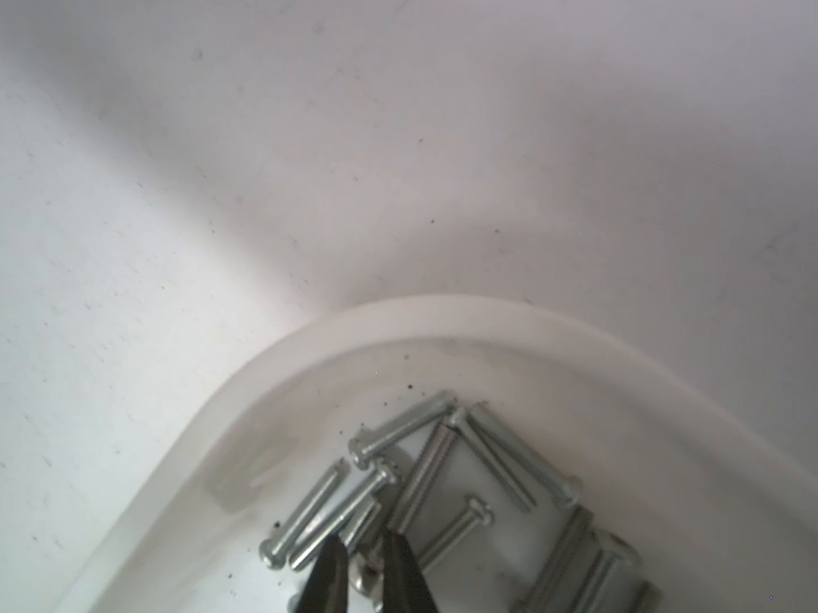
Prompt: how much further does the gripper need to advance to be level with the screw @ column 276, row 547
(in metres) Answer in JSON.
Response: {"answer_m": 0.016}

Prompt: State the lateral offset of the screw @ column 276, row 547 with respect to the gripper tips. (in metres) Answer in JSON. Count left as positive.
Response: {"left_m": 0.024}

